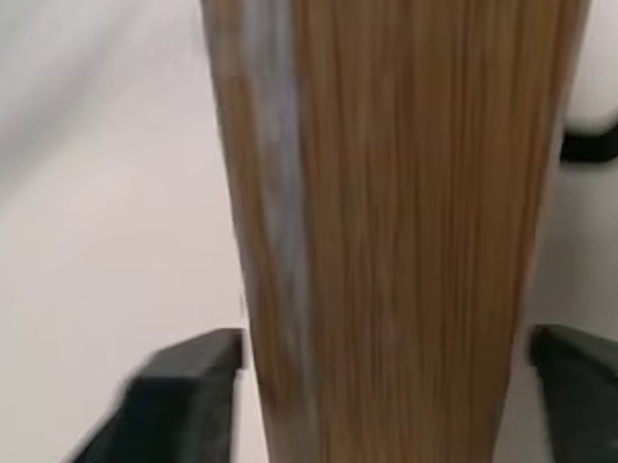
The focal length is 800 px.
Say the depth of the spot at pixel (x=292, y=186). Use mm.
79 millimeters
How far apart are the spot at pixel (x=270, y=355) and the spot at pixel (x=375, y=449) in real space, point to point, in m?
0.017 meters
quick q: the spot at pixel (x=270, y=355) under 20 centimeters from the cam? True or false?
true
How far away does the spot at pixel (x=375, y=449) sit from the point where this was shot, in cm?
9.3 centimeters
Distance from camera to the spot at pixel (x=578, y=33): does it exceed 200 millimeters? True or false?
false
